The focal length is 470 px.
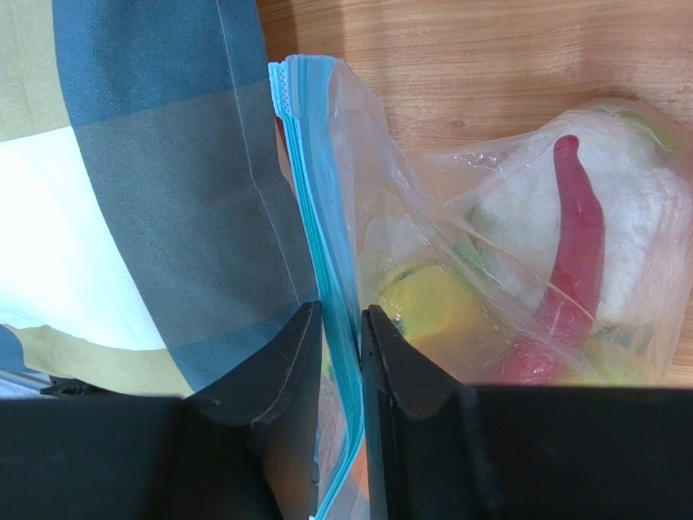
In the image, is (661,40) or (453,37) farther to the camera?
(453,37)

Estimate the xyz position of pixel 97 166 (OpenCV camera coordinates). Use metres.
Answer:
(-0.131, -0.049, 0.241)

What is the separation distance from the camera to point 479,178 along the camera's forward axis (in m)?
0.301

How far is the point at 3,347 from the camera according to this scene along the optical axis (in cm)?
39.5

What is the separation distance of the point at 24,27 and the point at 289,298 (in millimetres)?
204

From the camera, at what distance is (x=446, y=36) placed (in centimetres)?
27.8

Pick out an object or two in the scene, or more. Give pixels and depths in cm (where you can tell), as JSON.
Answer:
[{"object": "yellow fruit", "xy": [427, 309]}, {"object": "white cauliflower", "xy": [633, 206], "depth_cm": 25.9}, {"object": "red pepper", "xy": [574, 249]}]

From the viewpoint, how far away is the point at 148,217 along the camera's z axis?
25.3 cm

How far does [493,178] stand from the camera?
11.67 inches

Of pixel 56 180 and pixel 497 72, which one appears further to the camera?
pixel 497 72

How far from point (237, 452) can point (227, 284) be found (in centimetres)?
23.9

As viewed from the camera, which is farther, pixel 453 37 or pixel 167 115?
pixel 453 37

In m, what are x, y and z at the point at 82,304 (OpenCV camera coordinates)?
(-0.166, 0.028, 0.289)

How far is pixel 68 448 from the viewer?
0.032 metres

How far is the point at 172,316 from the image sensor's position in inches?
11.01

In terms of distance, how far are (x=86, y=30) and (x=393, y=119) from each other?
0.596 ft

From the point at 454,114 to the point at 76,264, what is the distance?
0.814ft

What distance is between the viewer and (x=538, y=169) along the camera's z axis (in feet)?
0.922
